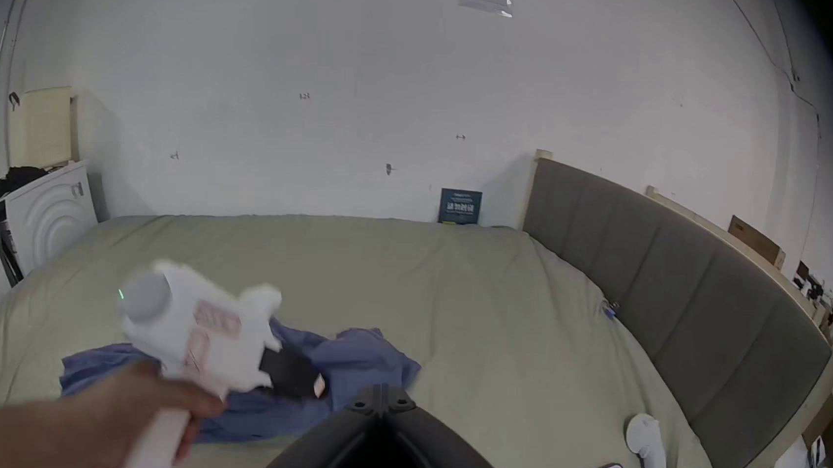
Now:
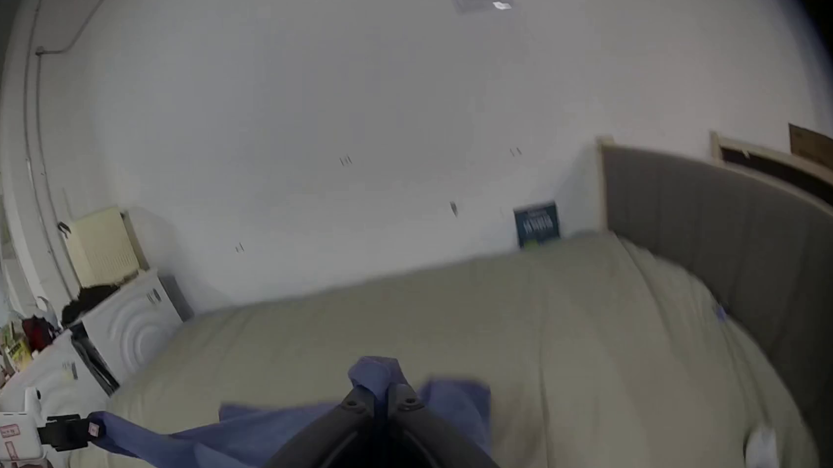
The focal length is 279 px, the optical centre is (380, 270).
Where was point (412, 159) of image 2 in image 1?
[365, 114]
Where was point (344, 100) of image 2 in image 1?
[324, 43]
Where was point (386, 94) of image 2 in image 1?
[364, 50]
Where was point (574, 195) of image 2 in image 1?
[500, 192]
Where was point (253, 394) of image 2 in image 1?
hidden
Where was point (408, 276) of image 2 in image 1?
[328, 218]
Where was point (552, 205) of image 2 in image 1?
[478, 194]
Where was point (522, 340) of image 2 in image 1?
[421, 285]
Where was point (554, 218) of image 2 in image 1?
[476, 205]
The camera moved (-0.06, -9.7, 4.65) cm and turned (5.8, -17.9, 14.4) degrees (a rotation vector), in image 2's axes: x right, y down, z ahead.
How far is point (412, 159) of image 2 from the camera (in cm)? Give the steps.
Match in image 1: (365, 114)
Lens distortion: too large to triangulate
Depth: about 94.4 cm
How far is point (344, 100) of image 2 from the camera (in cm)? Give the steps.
Match in image 1: (324, 43)
Lens distortion: too large to triangulate
Depth: about 88.9 cm
